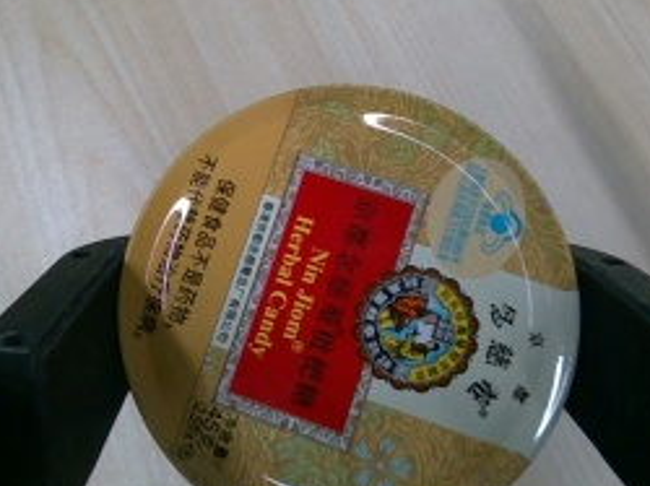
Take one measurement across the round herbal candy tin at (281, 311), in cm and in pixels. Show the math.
True size: about 5.9 cm
Edges: (120, 311), (575, 311)
Apparent size = 575 - 120 = 455 px
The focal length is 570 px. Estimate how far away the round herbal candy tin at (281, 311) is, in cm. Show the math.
Distance from the camera = focal length * true size / apparent size = 570 * 5.9 / 455 = 7.4 cm
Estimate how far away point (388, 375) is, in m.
0.071
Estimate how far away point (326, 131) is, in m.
0.077
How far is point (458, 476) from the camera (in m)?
0.068
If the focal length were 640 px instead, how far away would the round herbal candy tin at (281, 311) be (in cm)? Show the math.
Distance from the camera = focal length * true size / apparent size = 640 * 5.9 / 455 = 8.3 cm
